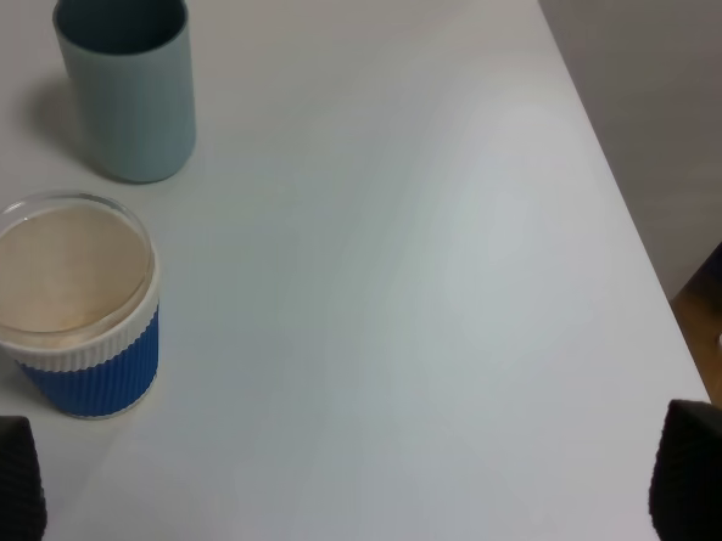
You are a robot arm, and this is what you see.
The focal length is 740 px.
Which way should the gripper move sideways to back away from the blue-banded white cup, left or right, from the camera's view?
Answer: right
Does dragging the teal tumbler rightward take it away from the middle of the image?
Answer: no
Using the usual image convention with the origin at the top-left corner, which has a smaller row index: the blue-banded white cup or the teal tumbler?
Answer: the teal tumbler
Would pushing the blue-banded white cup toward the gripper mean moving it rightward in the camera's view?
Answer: yes
